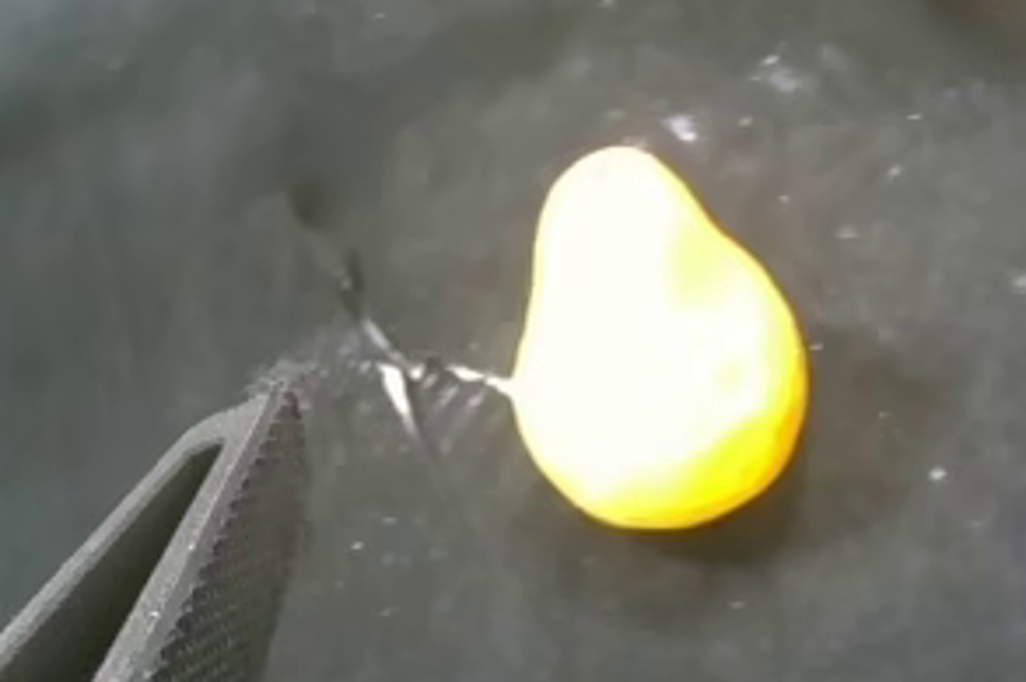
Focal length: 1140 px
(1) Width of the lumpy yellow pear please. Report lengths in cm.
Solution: 6.4 centimetres
